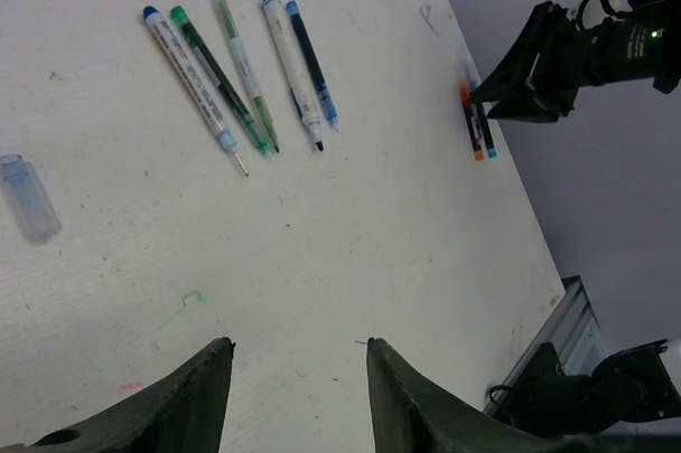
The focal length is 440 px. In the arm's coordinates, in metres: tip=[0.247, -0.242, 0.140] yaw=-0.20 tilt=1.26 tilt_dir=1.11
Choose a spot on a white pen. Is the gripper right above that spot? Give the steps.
White pen: at (301, 90)
Going straight down, the gripper lands at: (165, 372)
Error right in the image ≈ 0.082 m
Error up in the image ≈ 0.232 m
Image right, in the arm's axes = (cos(yaw), sin(yaw)) = (cos(-0.20), sin(-0.20)) = (0.980, -0.199)
Image up, in the arm's axes = (-sin(yaw), cos(yaw)) = (0.199, 0.980)
Move = error right × image right + error up × image up = 0.082 × (0.980, -0.199) + 0.232 × (0.199, 0.980) = (0.127, 0.211) m
New position = tip + move = (0.247, -0.242) + (0.127, 0.211) = (0.374, -0.031) m
Distance to move = √(0.127² + 0.211²) = 0.246 m
Lined up (within 0.02 m)? 0.246 ≥ 0.02, so no
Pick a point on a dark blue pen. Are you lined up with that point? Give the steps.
Dark blue pen: at (298, 27)
Going straight down, the gripper lands at: (165, 372)
Error right in the image ≈ 0.079 m
Error up in the image ≈ 0.303 m
Image right, in the arm's axes = (cos(yaw), sin(yaw)) = (cos(-0.20), sin(-0.20)) = (0.980, -0.199)
Image up, in the arm's axes = (-sin(yaw), cos(yaw)) = (0.199, 0.980)
Move = error right × image right + error up × image up = 0.079 × (0.980, -0.199) + 0.303 × (0.199, 0.980) = (0.138, 0.281) m
New position = tip + move = (0.247, -0.242) + (0.138, 0.281) = (0.385, 0.039) m
Distance to move = √(0.138² + 0.281²) = 0.313 m
Lined up (within 0.02 m)? 0.313 ≥ 0.02, so no
